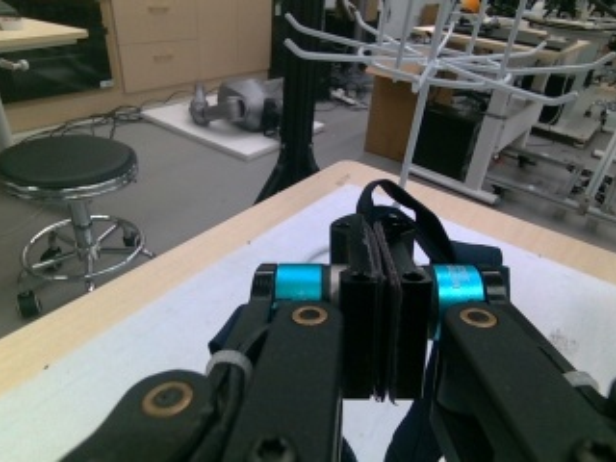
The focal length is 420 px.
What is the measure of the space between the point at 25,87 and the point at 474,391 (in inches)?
107.81

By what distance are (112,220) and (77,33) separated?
23.58 inches

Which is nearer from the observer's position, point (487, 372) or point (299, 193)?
point (487, 372)

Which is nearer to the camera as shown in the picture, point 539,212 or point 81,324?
point 81,324

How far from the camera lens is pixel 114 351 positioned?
308 mm

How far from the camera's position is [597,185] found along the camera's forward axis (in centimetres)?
175.1

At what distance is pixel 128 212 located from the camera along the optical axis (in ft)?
5.46

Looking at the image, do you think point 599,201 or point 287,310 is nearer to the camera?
point 287,310

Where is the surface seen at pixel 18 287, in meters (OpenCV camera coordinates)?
(-0.853, 0.168, 1.265)

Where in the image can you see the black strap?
(397, 205)

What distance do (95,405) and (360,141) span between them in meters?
2.39

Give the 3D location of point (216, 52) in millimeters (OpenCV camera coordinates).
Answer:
(-658, -1287, 3045)

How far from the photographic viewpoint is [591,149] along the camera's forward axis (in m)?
2.65

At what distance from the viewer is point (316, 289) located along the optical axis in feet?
0.28

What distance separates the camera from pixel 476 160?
6.479ft

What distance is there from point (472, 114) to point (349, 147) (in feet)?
2.31

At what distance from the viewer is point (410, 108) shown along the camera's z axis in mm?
2051

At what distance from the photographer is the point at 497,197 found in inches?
77.01
